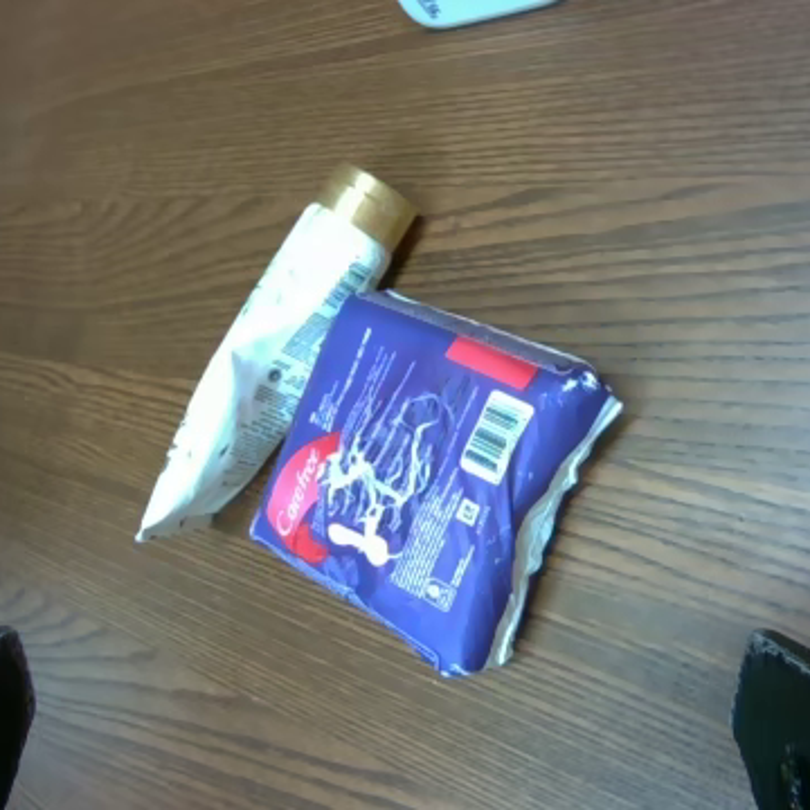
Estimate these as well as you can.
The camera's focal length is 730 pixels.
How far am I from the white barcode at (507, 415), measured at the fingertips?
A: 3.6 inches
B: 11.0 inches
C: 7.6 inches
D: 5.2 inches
C
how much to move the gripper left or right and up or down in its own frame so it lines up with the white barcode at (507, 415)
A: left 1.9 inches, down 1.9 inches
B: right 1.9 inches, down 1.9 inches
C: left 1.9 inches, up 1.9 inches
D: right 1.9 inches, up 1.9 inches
B
